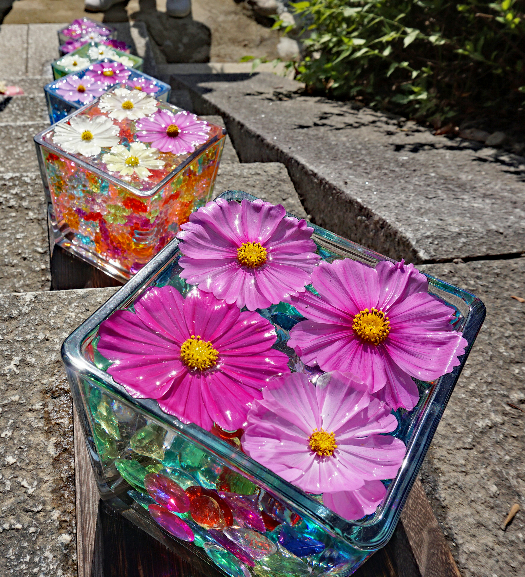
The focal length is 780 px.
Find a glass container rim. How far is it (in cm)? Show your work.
Position in the image: (251, 467)
Opposite edges: (84, 323), (424, 450)
Apparent size = √((424 − 84)² + (450 − 323)²) = 363 px
Physical size ≈ 14.6 cm
Distance = focal length × physical size ÷ apparent size = 780 × 14.6 ÷ 363 = 31.4 cm
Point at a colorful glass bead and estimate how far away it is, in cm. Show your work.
Position in the image: (251, 542)
Opposite edges: (224, 529), (275, 552)
Apparent size = √((275 − 224)² + (552 − 529)²) = 56 px
Physical size ≈ 2.5 cm
Distance = focal length × physical size ÷ apparent size = 780 × 2.5 ÷ 56 = 34.8 cm
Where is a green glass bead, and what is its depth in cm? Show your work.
Position in the image: (107, 418)
Opposite edges: (102, 395), (116, 440)
Apparent size = √((116 − 102)² + (440 − 395)²) = 47 px
Physical size ≈ 2.1 cm
Distance = focal length × physical size ÷ apparent size = 780 × 2.1 ÷ 47 = 34.9 cm
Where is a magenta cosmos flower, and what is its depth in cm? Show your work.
Position in the image: (192, 355)
Opposite edges: (99, 331), (287, 371)
Apparent size = √((287 − 99)² + (371 − 331)²) = 192 px
Physical size ≈ 8.0 cm
Distance = focal length × physical size ÷ apparent size = 780 × 8.0 ÷ 192 = 32.5 cm
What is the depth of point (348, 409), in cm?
31.6
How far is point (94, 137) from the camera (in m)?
0.515
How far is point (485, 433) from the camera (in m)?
0.489
